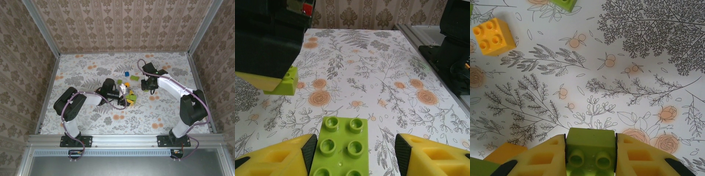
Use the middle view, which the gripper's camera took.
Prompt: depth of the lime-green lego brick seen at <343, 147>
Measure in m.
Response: That's 0.085 metres.

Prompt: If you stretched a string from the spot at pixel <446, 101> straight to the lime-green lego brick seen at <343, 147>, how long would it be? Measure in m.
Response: Around 0.257 metres, point to point.

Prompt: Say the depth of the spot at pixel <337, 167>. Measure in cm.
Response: Roughly 7.6 centimetres from the viewpoint.

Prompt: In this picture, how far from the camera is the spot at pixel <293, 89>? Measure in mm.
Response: The camera is 156 millimetres from the spot at pixel <293, 89>.

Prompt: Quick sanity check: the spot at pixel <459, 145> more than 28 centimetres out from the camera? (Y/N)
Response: N

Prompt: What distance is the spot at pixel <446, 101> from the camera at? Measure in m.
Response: Around 0.267 metres.

